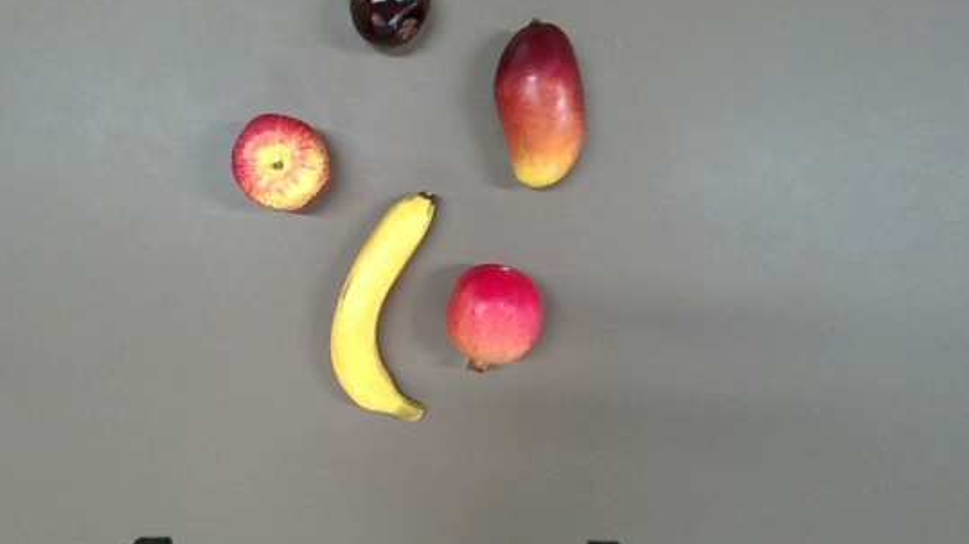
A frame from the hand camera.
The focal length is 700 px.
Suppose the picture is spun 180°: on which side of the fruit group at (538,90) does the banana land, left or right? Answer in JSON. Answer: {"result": "right"}
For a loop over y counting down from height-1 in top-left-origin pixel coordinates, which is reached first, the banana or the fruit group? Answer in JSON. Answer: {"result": "the banana"}
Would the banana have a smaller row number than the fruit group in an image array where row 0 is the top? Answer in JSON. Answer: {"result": "no"}
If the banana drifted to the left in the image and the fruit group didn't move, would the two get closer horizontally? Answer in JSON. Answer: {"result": "no"}
